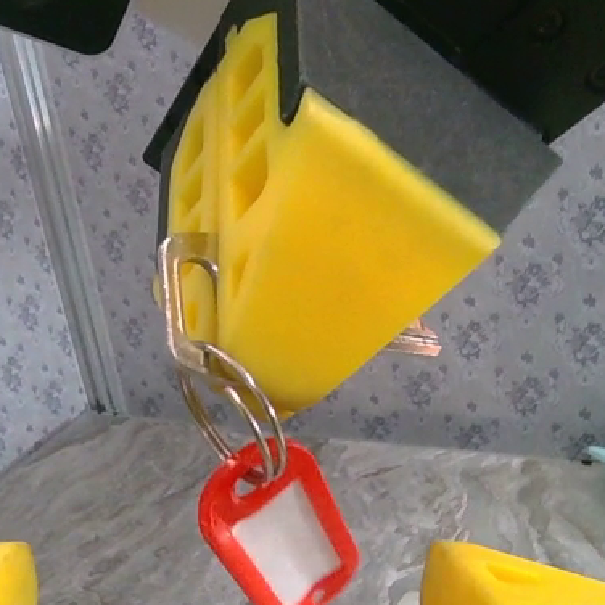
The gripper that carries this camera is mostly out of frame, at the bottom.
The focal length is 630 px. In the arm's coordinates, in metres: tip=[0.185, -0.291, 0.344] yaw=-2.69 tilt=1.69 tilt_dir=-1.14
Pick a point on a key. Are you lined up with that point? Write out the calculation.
Key: at (176, 308)
Going straight down, the gripper lands: below the picture
Offset right in the picture ≈ -0.002 m
Offset up in the picture ≈ 0.019 m
Picture right, in the arm's axes = (cos(yaw), sin(yaw)) = (cos(-2.69), sin(-2.69)) = (-0.900, -0.436)
Picture up, in the arm's axes = (-sin(yaw), cos(yaw)) = (0.436, -0.900)
Move = offset right * picture right + offset up * picture up = -0.002 * (-0.900, -0.436) + 0.019 * (0.436, -0.900) = (0.010, -0.016) m
Target = tip + move = (0.185, -0.291) + (0.010, -0.016) = (0.195, -0.307) m
Length of the move = sqrt(0.010^2 + (-0.016)^2) = 0.019 m
Lined up (within 0.02 m)? 0.019 < 0.02, so yes
